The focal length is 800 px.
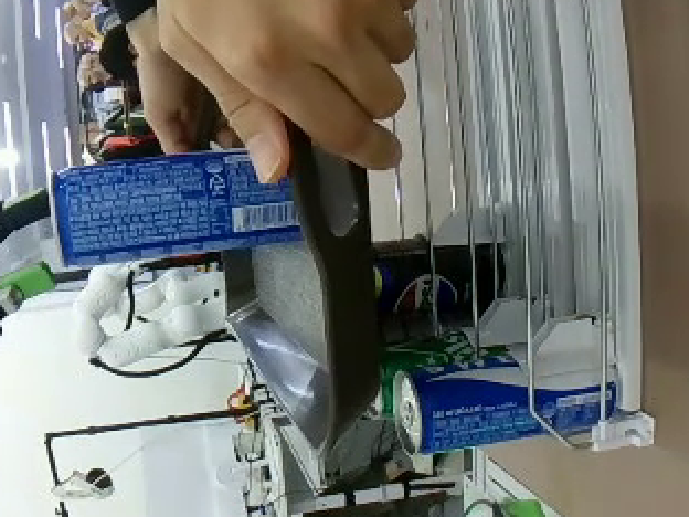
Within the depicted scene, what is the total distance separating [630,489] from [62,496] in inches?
160.66

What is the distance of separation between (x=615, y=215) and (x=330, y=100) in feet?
0.75

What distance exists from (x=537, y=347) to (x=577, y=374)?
0.03 m

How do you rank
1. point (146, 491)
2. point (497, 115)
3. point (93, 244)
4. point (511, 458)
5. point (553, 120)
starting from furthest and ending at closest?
point (146, 491) → point (511, 458) → point (497, 115) → point (553, 120) → point (93, 244)

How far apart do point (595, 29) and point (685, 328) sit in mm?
187

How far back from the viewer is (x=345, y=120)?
32.7 cm

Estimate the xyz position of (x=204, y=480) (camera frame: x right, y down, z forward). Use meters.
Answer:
(-0.715, 1.130, 3.929)

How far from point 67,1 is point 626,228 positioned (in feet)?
24.33

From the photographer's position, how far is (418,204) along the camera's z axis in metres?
0.83

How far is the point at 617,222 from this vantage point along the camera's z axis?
46.7cm

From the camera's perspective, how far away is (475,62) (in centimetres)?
64.1

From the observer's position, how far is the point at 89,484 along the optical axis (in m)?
3.88

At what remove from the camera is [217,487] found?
3.68 metres

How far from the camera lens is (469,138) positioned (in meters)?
0.68

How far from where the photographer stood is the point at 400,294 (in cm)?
60.9

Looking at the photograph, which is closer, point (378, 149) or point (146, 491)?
point (378, 149)

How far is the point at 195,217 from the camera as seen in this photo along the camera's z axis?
39.8 cm

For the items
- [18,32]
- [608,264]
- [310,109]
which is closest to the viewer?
[310,109]

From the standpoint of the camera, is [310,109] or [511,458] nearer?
[310,109]

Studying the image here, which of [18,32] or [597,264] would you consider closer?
[597,264]

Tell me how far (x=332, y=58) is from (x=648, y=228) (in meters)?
0.23

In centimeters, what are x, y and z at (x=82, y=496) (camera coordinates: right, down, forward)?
(-145.6, 130.8, 414.0)

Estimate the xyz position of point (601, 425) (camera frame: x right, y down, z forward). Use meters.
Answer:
(0.156, 0.098, 0.457)
